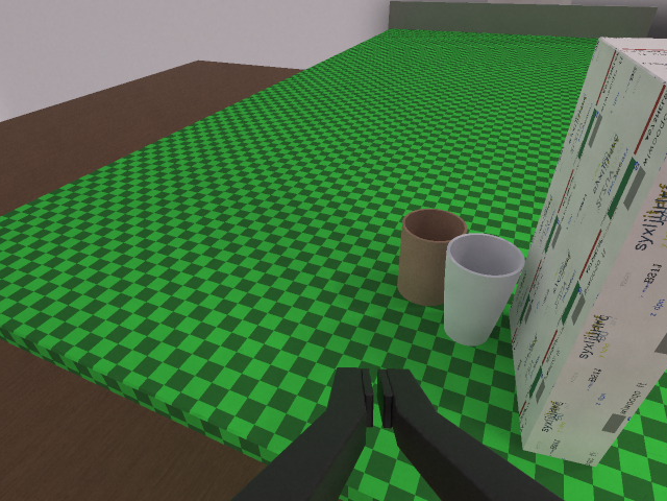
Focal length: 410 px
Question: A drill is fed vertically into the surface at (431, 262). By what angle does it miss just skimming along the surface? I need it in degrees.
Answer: 1 deg

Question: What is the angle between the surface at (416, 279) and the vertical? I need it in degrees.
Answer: 1 deg

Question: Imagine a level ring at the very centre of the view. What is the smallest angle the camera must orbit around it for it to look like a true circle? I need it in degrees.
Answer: 54 deg

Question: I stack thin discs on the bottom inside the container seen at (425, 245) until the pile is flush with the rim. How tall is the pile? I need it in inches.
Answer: 3.0 in

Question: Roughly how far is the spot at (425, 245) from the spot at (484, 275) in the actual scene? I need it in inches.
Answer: 2.8 in

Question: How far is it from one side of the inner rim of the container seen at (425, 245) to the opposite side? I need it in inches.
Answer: 2.3 in

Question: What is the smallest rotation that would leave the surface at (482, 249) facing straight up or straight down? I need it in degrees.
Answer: 85 deg

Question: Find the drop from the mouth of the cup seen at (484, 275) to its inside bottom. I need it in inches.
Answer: 3.3 in

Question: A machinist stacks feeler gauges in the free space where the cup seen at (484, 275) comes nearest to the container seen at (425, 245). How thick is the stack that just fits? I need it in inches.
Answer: 0.3 in

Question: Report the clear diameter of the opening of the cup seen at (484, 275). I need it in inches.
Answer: 2.3 in

